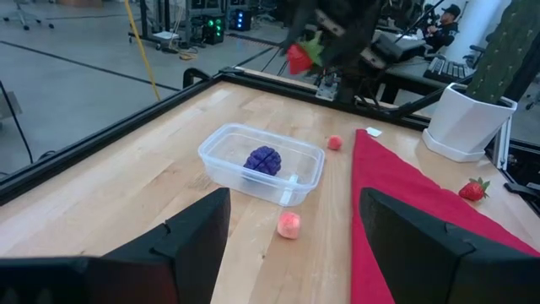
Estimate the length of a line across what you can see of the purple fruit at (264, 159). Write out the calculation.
Physical span ≈ 4.8 cm
Endpoints: (250, 155), (280, 164)
Apparent span = √((280 − 250)² + (164 − 155)²) = 31 px
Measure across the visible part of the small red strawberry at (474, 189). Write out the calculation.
Physical span ≈ 4.2 cm
Endpoints: (471, 200), (478, 178)
Apparent span = √((478 − 471)² + (200 − 178)²) = 23 px
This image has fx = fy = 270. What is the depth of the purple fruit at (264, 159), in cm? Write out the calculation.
Distance from the camera = focal length × physical span / apparent span = 270 × 4.8 / 31 = 41.8 cm
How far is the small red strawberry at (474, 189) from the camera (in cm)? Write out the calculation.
Distance from the camera = focal length × physical span / apparent span = 270 × 4.2 / 23 = 49.3 cm
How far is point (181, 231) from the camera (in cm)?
6.9
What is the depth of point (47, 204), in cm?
31.8
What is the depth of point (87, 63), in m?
3.170
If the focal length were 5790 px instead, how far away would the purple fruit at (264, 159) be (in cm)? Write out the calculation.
Distance from the camera = focal length × physical span / apparent span = 5790 × 4.8 / 31 = 896.5 cm
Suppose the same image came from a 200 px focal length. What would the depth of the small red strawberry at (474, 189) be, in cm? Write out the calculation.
Distance from the camera = focal length × physical span / apparent span = 200 × 4.2 / 23 = 36.5 cm
